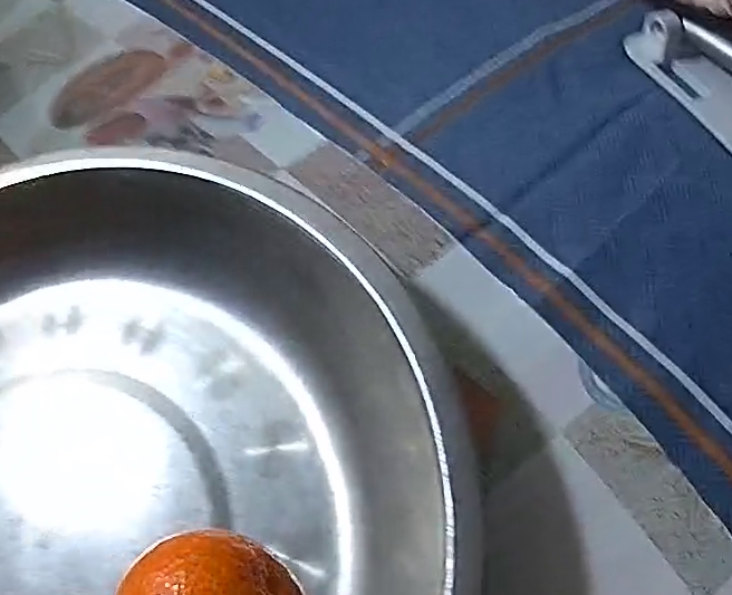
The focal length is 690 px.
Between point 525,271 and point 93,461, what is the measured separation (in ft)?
0.453

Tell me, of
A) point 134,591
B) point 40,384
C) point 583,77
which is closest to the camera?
point 134,591

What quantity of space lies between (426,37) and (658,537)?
0.656 ft

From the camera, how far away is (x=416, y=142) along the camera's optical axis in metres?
0.233

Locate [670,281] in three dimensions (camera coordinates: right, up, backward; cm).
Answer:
(9.6, 0.9, -20.1)

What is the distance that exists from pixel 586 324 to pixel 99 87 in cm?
20.6

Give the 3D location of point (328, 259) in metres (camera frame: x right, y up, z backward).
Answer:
(-0.009, 0.009, -0.171)

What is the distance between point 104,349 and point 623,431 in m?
0.151

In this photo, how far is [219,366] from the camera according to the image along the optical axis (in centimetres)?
18.9

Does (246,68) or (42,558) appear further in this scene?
(246,68)

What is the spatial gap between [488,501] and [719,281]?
108mm

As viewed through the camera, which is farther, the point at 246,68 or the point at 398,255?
the point at 246,68

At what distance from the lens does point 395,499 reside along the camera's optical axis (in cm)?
15.5

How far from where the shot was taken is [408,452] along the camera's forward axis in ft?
0.500

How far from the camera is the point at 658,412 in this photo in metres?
0.178

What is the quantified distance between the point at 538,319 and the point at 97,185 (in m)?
0.134

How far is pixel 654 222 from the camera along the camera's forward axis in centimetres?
21.3

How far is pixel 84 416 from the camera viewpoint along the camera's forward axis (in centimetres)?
18.4

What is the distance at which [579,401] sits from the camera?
0.180 meters

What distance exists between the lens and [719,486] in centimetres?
16.7

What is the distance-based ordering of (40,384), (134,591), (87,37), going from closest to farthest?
(134,591) → (40,384) → (87,37)

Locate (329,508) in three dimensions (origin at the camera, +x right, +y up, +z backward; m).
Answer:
(-0.008, -0.053, -0.166)

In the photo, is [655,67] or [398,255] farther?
[655,67]
